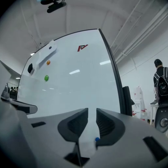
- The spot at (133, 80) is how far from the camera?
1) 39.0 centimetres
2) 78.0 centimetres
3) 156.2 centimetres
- 3
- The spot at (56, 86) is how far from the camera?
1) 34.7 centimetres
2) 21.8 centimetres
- 2
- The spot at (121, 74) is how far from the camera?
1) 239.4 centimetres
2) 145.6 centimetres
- 1
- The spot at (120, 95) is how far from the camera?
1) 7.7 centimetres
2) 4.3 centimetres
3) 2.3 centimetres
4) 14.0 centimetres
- 4
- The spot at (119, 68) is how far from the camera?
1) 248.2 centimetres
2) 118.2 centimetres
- 1
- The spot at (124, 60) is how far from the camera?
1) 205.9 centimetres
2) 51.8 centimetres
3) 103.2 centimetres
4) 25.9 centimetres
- 1
